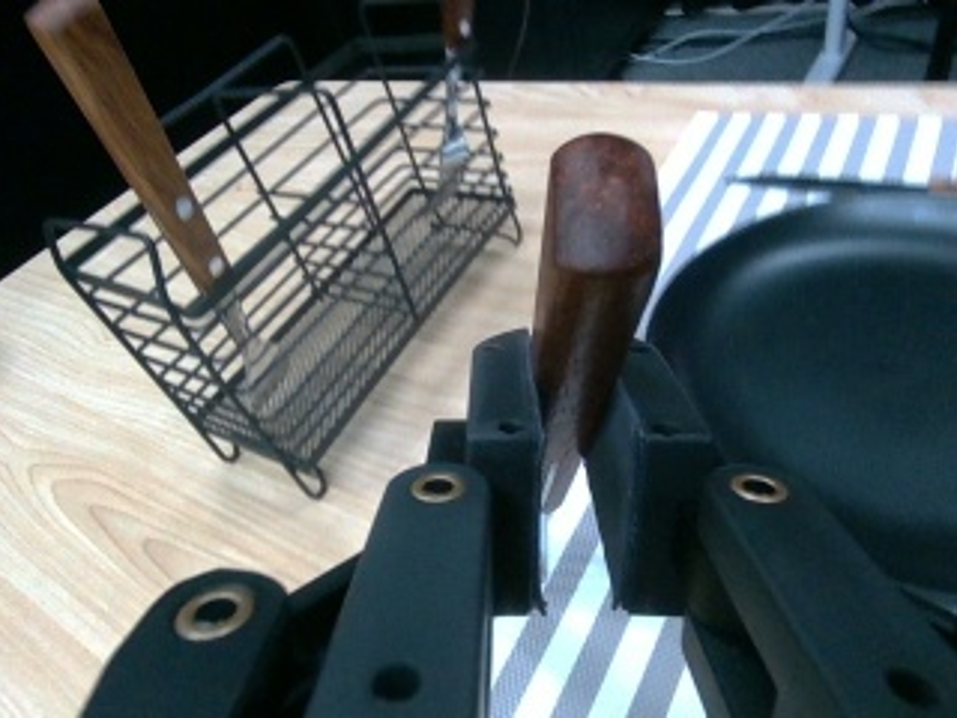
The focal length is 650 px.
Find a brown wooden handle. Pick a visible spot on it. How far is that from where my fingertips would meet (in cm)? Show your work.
Where the fingertips would meet: at (546, 396), depth ≈ 11.2 cm
Brown wooden handle: at (121, 127), depth ≈ 17.3 cm
Forward = object depth - fingertip depth = 17.3 - 11.2 = 6.1 cm
Right of the fingertips ≈ -10.9 cm
Down from the fingertips ≈ -6.9 cm
Straight-line distance = √(forward² + right² + down²) = √(6.1² + (-10.9)² + (-6.9)²) = 14.3 cm
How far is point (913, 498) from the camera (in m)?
0.234
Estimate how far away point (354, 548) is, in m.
0.283
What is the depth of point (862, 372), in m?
0.276
